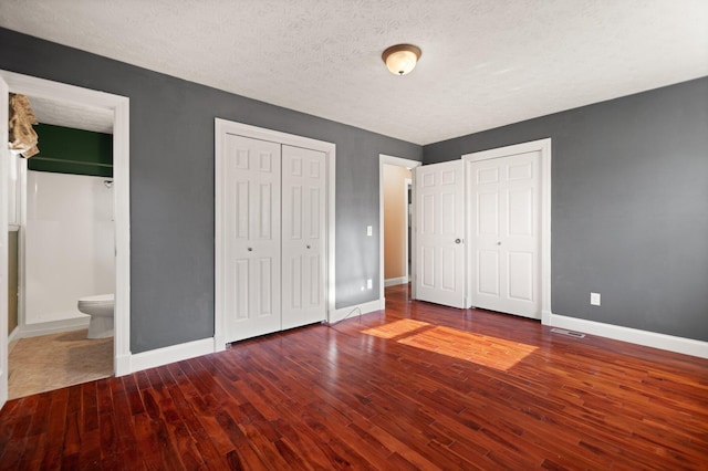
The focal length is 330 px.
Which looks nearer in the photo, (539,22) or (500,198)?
(539,22)

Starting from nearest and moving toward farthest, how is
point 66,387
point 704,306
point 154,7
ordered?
point 154,7 < point 66,387 < point 704,306

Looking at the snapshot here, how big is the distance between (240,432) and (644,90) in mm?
4588

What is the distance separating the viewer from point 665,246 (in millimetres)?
3176

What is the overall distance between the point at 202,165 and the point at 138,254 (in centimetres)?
97

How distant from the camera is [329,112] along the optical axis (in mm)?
3828

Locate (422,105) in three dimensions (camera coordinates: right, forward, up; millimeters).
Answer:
(756, 3631, 1445)

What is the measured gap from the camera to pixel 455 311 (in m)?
4.61

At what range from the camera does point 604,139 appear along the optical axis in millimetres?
3529

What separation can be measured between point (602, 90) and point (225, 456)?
171 inches

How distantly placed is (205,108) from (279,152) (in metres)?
0.83

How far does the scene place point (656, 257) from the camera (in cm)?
322

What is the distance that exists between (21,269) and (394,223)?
560 centimetres

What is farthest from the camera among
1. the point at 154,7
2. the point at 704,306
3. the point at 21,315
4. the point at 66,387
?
the point at 21,315

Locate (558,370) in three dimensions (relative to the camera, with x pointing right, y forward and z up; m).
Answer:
(1.68, 2.68, -1.11)

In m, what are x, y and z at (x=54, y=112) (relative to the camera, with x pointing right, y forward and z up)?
(-3.19, 3.48, 1.31)

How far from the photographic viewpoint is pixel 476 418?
2016 mm

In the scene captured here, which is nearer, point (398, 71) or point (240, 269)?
point (398, 71)

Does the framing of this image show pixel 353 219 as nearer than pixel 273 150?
No

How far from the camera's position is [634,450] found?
1.73 meters

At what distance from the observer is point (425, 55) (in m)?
2.58

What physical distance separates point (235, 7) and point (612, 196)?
3.92 meters

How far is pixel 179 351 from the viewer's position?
9.61 feet
